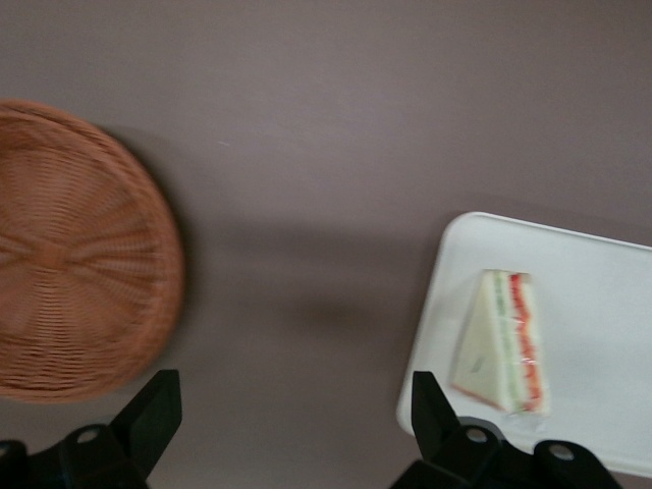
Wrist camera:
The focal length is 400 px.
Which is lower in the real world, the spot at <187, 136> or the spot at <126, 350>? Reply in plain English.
The spot at <187, 136> is lower.

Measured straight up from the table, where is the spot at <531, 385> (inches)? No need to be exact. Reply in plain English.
Its height is 4 inches.

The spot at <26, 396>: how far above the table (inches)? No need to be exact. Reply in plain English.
It's 2 inches up.

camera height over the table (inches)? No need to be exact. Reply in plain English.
The camera is at 16 inches.

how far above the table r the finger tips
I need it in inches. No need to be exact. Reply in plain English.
The drop is 10 inches.

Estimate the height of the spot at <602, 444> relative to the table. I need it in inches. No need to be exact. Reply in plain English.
It's 0 inches up.

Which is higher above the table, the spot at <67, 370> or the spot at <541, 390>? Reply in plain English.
It's the spot at <541, 390>.

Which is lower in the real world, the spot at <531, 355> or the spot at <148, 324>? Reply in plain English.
It's the spot at <148, 324>.

